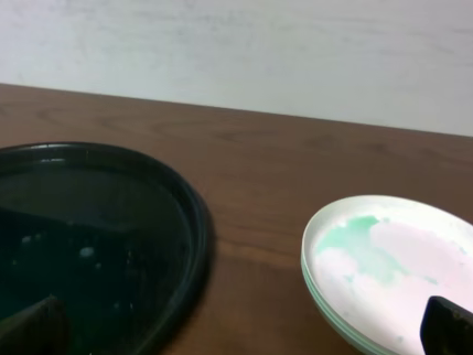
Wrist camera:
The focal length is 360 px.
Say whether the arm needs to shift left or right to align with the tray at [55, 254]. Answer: Left
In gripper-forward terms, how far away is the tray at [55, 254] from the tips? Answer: 20.0 centimeters
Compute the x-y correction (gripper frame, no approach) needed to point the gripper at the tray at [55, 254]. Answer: Left by 16.9 centimeters / down by 11.1 centimeters
